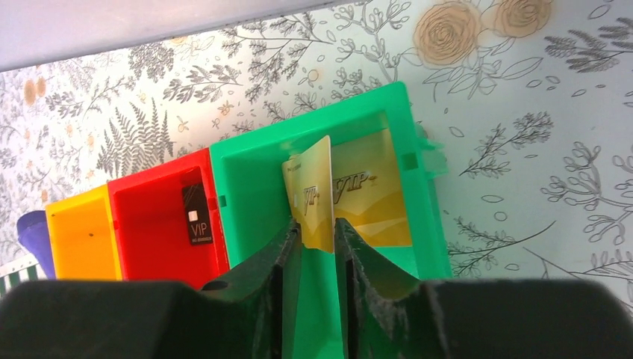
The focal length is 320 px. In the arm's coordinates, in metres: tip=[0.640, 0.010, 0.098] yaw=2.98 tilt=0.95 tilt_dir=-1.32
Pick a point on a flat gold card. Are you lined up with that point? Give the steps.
Flat gold card: at (373, 194)
Where the gripper would land if lowered vertically: (366, 209)
Error right in the image ≈ 0.005 m
Error up in the image ≈ 0.009 m
Image right, in the arm's axes = (cos(yaw), sin(yaw)) = (cos(2.98), sin(2.98)) = (-0.987, 0.161)
Image up, in the arm's axes = (-sin(yaw), cos(yaw)) = (-0.161, -0.987)
Move = error right × image right + error up × image up = 0.005 × (-0.987, 0.161) + 0.009 × (-0.161, -0.987) = (-0.006, -0.008) m
Goal = tip + move = (0.640, 0.010) + (-0.006, -0.008) = (0.634, 0.002) m
Distance to move = √((-0.006)² + (-0.008)²) = 0.010 m
Lined up (within 0.02 m)? 0.010 < 0.02, so yes
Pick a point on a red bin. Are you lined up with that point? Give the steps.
Red bin: at (149, 224)
Where the gripper would land if lowered vertically: (366, 209)
Error right in the image ≈ -0.180 m
Error up in the image ≈ -0.019 m
Image right, in the arm's axes = (cos(yaw), sin(yaw)) = (cos(2.98), sin(2.98)) = (-0.987, 0.161)
Image up, in the arm's axes = (-sin(yaw), cos(yaw)) = (-0.161, -0.987)
Move = error right × image right + error up × image up = -0.180 × (-0.987, 0.161) + (-0.019) × (-0.161, -0.987) = (0.181, -0.010) m
Goal = tip + move = (0.640, 0.010) + (0.181, -0.010) = (0.821, 0.000) m
Distance to move = √(0.181² + (-0.010)²) = 0.181 m
Lined up (within 0.02 m)? 0.181 ≥ 0.02, so no
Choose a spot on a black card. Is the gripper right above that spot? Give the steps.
Black card: at (197, 217)
Where the gripper would land if lowered vertically: (366, 209)
Error right in the image ≈ -0.161 m
Error up in the image ≈ -0.015 m
Image right, in the arm's axes = (cos(yaw), sin(yaw)) = (cos(2.98), sin(2.98)) = (-0.987, 0.161)
Image up, in the arm's axes = (-sin(yaw), cos(yaw)) = (-0.161, -0.987)
Move = error right × image right + error up × image up = -0.161 × (-0.987, 0.161) + (-0.015) × (-0.161, -0.987) = (0.161, -0.011) m
Goal = tip + move = (0.640, 0.010) + (0.161, -0.011) = (0.801, -0.001) m
Distance to move = √(0.161² + (-0.011)²) = 0.161 m
Lined up (within 0.02 m)? 0.161 ≥ 0.02, so no
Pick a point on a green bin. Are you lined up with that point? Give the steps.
Green bin: at (246, 179)
Where the gripper would land if lowered vertically: (366, 209)
Error right in the image ≈ -0.064 m
Error up in the image ≈ 0.019 m
Image right, in the arm's axes = (cos(yaw), sin(yaw)) = (cos(2.98), sin(2.98)) = (-0.987, 0.161)
Image up, in the arm's axes = (-sin(yaw), cos(yaw)) = (-0.161, -0.987)
Move = error right × image right + error up × image up = -0.064 × (-0.987, 0.161) + 0.019 × (-0.161, -0.987) = (0.060, -0.029) m
Goal = tip + move = (0.640, 0.010) + (0.060, -0.029) = (0.700, -0.019) m
Distance to move = √(0.060² + (-0.029)²) = 0.067 m
Lined up (within 0.02 m)? 0.067 ≥ 0.02, so no
